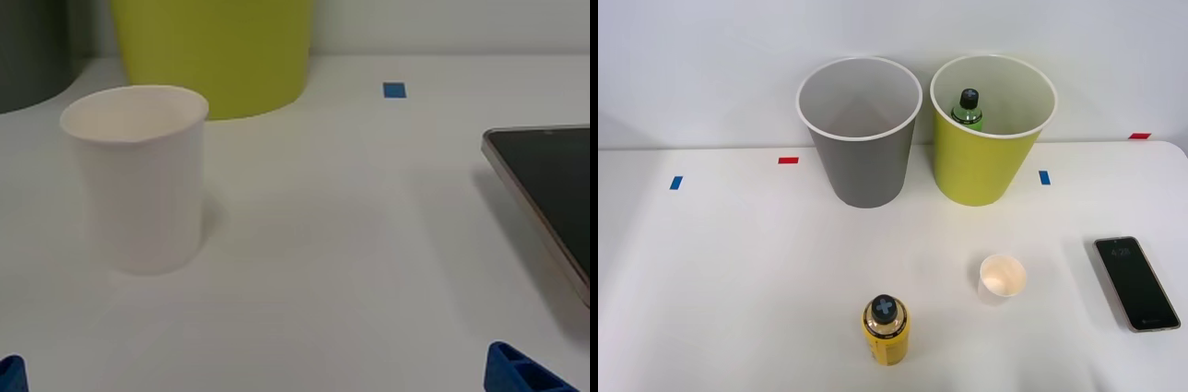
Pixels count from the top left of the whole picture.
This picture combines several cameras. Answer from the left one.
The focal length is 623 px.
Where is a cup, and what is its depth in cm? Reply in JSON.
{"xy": [138, 176], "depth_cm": 28.6}
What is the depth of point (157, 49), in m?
0.482
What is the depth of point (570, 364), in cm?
25.9
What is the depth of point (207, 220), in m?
0.370
